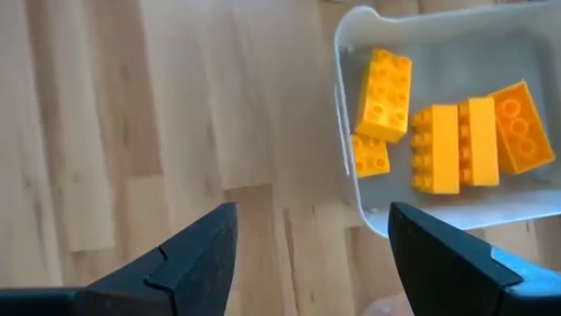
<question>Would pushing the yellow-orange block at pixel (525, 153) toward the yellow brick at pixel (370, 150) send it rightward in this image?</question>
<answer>No.</answer>
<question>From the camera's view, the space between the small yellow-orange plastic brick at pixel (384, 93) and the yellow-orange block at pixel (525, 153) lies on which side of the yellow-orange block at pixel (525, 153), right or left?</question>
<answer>Left.</answer>
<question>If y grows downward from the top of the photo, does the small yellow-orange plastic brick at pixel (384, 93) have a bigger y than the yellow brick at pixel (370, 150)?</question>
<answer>No.</answer>
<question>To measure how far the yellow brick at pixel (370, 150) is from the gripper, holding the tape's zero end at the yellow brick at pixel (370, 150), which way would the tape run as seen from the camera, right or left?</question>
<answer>Left.</answer>
